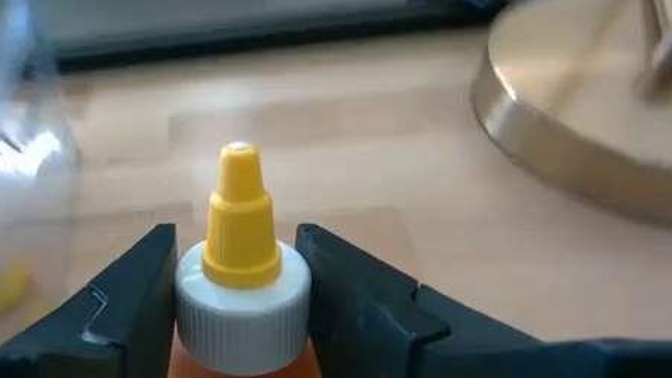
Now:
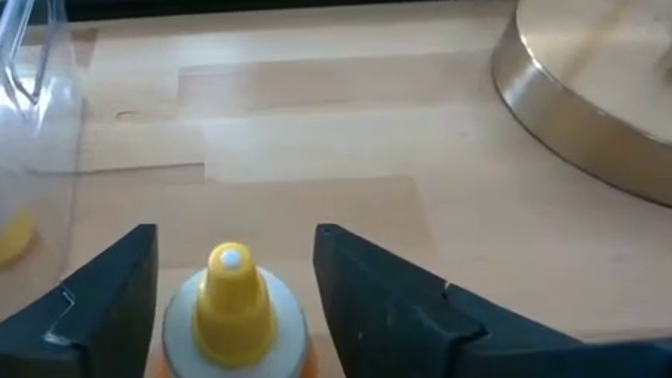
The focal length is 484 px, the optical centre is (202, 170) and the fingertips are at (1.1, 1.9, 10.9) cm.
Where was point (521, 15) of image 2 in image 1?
[493, 50]
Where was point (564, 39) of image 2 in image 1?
[541, 68]
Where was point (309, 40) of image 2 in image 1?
[298, 81]
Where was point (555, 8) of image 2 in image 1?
[527, 41]
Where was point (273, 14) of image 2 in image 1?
[263, 58]
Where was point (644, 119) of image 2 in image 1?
[624, 142]
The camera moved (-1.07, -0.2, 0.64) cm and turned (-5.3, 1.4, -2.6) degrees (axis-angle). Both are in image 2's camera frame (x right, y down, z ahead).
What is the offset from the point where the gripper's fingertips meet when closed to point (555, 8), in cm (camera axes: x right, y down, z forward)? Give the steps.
Match in image 1: (527, 41)
Lens distortion: small
Corrected for the turn = (527, 41) rotated by (5.3, -1.4, 2.6) degrees = (525, 9)
Disparity in x = 525 − 555 = -30 px
Pixels from centre = 525 − 202 = 323 px
Depth = (focal length × move right − pixels from centre × move ahead) ÷ disparity = (484 × (-1.07) − 323 × 0.64) ÷ (-30) = (-517.88 − 206.72) ÷ (-30) = -724.6 ÷ (-30) = 24.2 cm
Right of the camera ≈ 17.9 cm
Down from the camera ≈ -8.3 cm
Offset = (right, down, depth) − fingertips = (17.9, -8.3, 24.2) − (1.1, 1.9, 10.9) = (16.8, -10.2, 13.3) cm
Between the fingers? no
